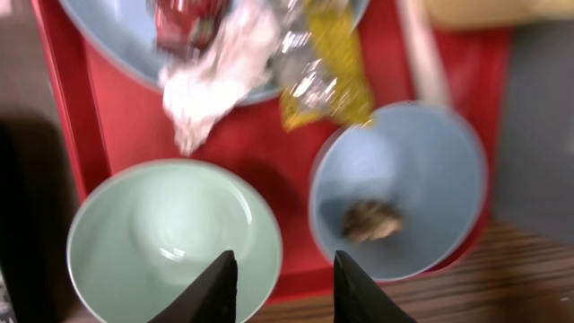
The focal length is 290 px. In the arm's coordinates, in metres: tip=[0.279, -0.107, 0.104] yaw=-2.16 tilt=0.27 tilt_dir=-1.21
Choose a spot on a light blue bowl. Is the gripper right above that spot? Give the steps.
Light blue bowl: at (409, 161)
Going straight down, the gripper lands at: (259, 170)
Gap right in the image: about 0.117 m
Gap up in the image: about 0.003 m
Image right, in the arm's axes = (cos(yaw), sin(yaw)) = (cos(-2.16), sin(-2.16)) = (-0.556, -0.831)
Image up, in the arm's axes = (-sin(yaw), cos(yaw)) = (0.831, -0.556)
Move = gap right * image right + gap up * image up = 0.117 * (-0.556, -0.831) + 0.003 * (0.831, -0.556) = (-0.063, -0.099) m
Target = tip + move = (0.279, -0.107) + (-0.063, -0.099) = (0.216, -0.206) m
Distance to move = sqrt((-0.063)^2 + (-0.099)^2) = 0.117 m
Lined up (within 0.02 m)? 0.117 >= 0.02, so no
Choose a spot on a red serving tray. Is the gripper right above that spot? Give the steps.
Red serving tray: at (118, 130)
Going straight down, the gripper lands at: (259, 170)
Gap right in the image: about -0.093 m
Gap up in the image: about 0.031 m
Image right, in the arm's axes = (cos(yaw), sin(yaw)) = (cos(-2.16), sin(-2.16)) = (-0.556, -0.831)
Image up, in the arm's axes = (-sin(yaw), cos(yaw)) = (0.831, -0.556)
Move = gap right * image right + gap up * image up = -0.093 * (-0.556, -0.831) + 0.031 * (0.831, -0.556) = (0.077, 0.060) m
Target = tip + move = (0.279, -0.107) + (0.077, 0.060) = (0.356, -0.047) m
Distance to move = sqrt(0.077^2 + 0.060^2) = 0.098 m
Lined up (within 0.02 m)? 0.098 >= 0.02, so no
